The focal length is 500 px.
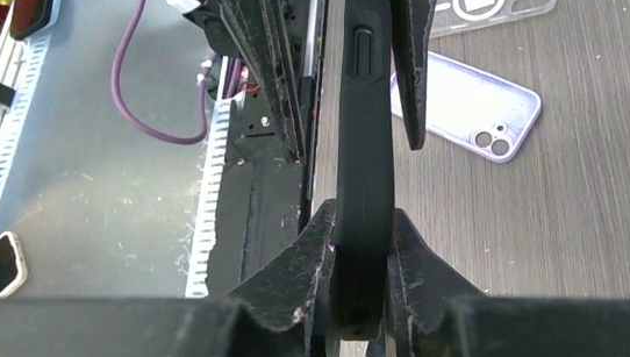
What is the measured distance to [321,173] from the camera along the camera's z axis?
529 mm

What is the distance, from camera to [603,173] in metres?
0.403

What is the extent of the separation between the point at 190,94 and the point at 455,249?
38.8cm

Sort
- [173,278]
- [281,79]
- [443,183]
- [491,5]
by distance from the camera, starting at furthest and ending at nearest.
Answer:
1. [173,278]
2. [491,5]
3. [443,183]
4. [281,79]

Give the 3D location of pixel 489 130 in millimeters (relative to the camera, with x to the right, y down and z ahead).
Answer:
(166, -45, 459)

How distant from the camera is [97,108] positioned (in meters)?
0.718

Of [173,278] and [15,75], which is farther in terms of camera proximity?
[15,75]

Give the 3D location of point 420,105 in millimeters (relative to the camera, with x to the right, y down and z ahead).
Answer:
(39, -27, 180)

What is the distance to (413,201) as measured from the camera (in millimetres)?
474

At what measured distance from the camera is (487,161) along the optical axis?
1.486 ft

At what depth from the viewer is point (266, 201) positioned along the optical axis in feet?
1.786

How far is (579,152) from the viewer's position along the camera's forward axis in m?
0.418

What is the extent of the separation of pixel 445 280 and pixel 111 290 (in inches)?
22.67

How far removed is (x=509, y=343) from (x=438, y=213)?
0.439 m

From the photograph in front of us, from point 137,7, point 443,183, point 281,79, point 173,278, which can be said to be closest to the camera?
point 281,79

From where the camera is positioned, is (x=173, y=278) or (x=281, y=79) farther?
(x=173, y=278)

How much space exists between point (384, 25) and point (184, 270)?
481 mm

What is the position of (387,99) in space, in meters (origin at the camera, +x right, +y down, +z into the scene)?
(0.017, -0.019, 0.116)

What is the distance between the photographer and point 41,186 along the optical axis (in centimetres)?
71.1

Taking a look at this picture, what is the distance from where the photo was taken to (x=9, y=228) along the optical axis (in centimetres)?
70.8

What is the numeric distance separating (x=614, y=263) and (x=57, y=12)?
2.784 feet

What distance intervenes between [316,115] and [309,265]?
0.481 meters

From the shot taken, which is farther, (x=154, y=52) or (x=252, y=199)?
(x=154, y=52)
